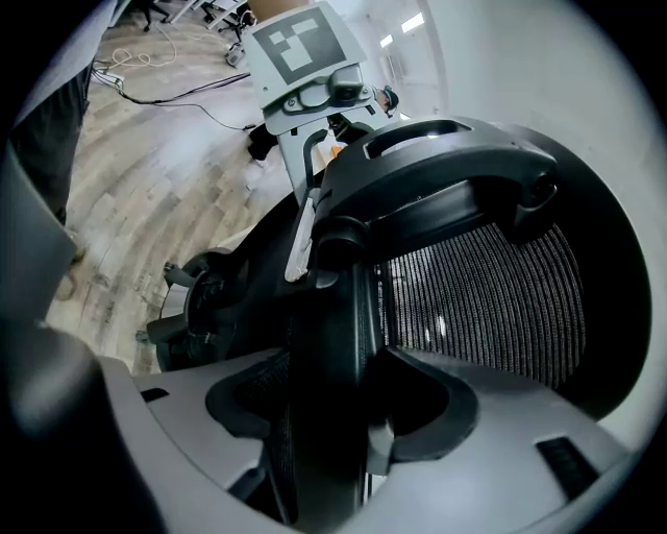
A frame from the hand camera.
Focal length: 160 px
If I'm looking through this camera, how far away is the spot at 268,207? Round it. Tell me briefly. The depth is 6 feet.
